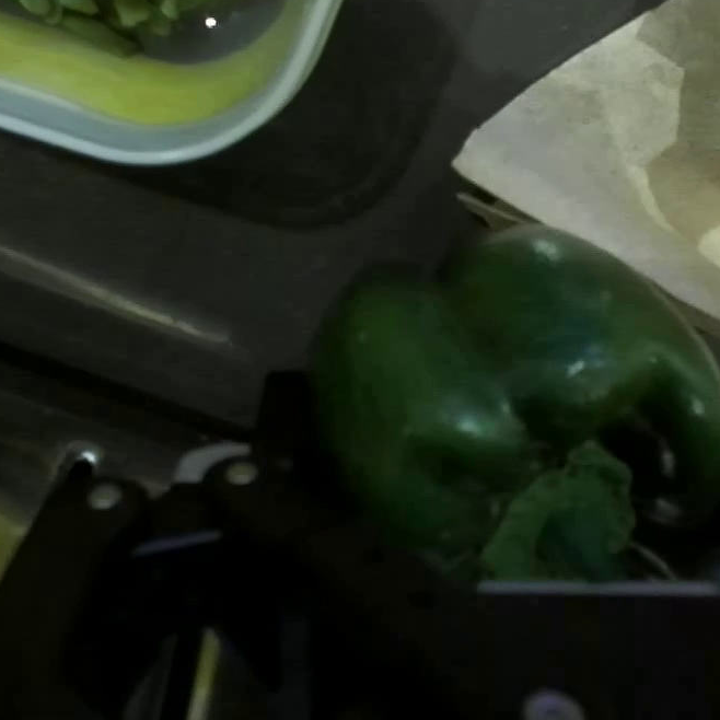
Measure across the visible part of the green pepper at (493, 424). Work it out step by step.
Physical span ~ 6.3 cm
Endpoints: (340, 472), (710, 357)
Span in pixels = sqrt((710 - 340)**2 + (472 - 357)**2) = 387 px
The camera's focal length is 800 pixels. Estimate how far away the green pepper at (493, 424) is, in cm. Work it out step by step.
Depth = focal length * physical span / span in pixels = 800 * 6.3 / 387 = 13.0 cm
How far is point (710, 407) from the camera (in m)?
0.128
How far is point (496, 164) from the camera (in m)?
0.203
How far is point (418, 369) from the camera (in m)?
0.129
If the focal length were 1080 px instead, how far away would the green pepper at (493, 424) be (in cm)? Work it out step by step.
Depth = focal length * physical span / span in pixels = 1080 * 6.3 / 387 = 17.6 cm
